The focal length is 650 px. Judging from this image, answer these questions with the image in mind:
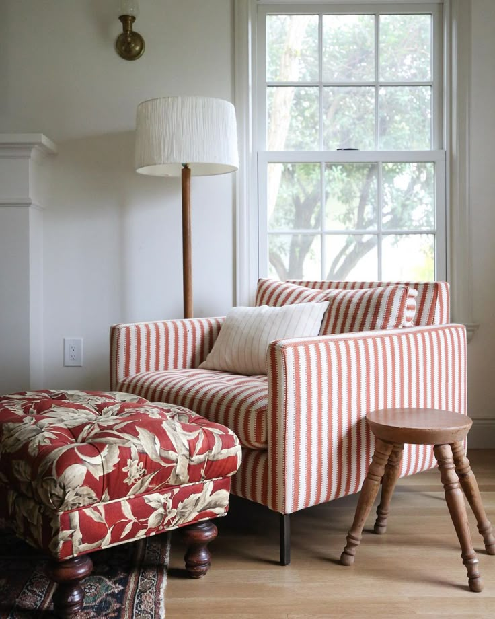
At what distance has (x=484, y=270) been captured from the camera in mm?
2975

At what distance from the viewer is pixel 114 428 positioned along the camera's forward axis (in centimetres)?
154

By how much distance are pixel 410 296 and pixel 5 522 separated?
150 centimetres

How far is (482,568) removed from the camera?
1.74 metres

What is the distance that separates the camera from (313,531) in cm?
202

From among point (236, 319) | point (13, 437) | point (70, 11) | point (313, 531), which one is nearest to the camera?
point (13, 437)

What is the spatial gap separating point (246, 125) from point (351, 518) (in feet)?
5.80

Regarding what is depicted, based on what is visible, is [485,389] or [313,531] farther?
[485,389]

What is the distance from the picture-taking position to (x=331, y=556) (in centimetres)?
183

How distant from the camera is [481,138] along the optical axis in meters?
2.96

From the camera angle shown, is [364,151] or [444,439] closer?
[444,439]

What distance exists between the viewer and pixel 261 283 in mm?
2740

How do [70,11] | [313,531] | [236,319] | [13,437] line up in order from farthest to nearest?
[70,11]
[236,319]
[313,531]
[13,437]

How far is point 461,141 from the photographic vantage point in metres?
2.96

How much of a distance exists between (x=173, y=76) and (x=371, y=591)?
7.59 ft

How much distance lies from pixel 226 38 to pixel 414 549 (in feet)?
7.48

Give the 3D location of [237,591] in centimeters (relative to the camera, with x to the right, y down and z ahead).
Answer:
(-3, 70, 162)

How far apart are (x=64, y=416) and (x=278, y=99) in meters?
2.00

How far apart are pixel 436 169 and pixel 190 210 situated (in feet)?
3.80

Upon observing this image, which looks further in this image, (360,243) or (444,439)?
(360,243)

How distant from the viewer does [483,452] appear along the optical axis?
293cm

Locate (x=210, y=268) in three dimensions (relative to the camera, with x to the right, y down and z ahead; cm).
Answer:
(-17, -19, 300)

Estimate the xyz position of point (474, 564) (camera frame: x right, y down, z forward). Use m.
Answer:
(0.57, 0.64, 1.64)
